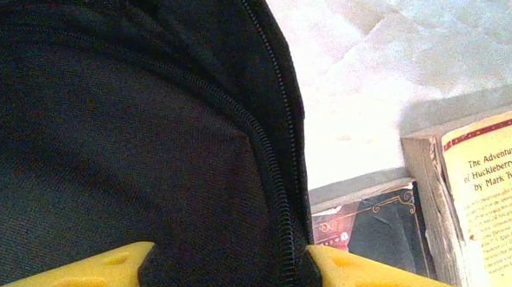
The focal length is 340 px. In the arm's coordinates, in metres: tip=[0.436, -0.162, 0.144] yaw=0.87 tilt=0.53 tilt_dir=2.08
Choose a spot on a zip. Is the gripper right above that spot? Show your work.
Zip: at (284, 222)
Going straight down, the gripper lands at: (194, 204)
Offset right in the image ≈ 0.021 m
Offset up in the image ≈ 0.006 m (as if seen from straight overhead; perspective puts the point's pixel below the landing spot)
Image right, in the arm's axes = (cos(yaw), sin(yaw)) = (cos(0.87), sin(0.87)) = (0.645, 0.764)
Image up, in the arm's axes = (-sin(yaw), cos(yaw)) = (-0.764, 0.645)
Move = offset right × image right + offset up × image up = 0.021 × (0.645, 0.764) + 0.006 × (-0.764, 0.645) = (0.009, 0.020) m
Goal = tip + move = (0.436, -0.162) + (0.009, 0.020) = (0.445, -0.142) m
Length of the move = √(0.009² + 0.020²) = 0.022 m
Lined up (within 0.02 m)? 0.022 ≥ 0.02, so no
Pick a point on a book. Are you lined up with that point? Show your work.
Book: at (458, 159)
Going straight down, the gripper lands at: (194, 204)
Offset right in the image ≈ 0.171 m
Offset up in the image ≈ 0.024 m
Image right, in the arm's axes = (cos(yaw), sin(yaw)) = (cos(0.87), sin(0.87)) = (0.645, 0.764)
Image up, in the arm's axes = (-sin(yaw), cos(yaw)) = (-0.764, 0.645)
Move = offset right × image right + offset up × image up = 0.171 × (0.645, 0.764) + 0.024 × (-0.764, 0.645) = (0.092, 0.146) m
Goal = tip + move = (0.436, -0.162) + (0.092, 0.146) = (0.528, -0.016) m
Length of the move = √(0.092² + 0.146²) = 0.173 m
Lined up (within 0.02 m)? 0.173 ≥ 0.02, so no
